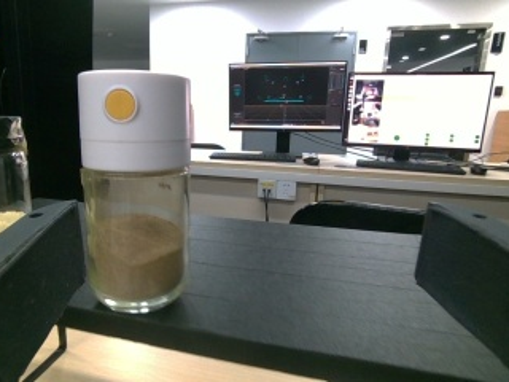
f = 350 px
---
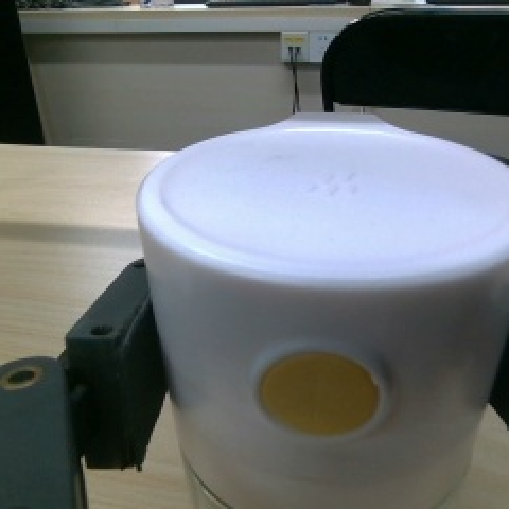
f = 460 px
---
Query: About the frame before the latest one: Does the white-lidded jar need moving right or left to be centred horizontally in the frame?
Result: Right
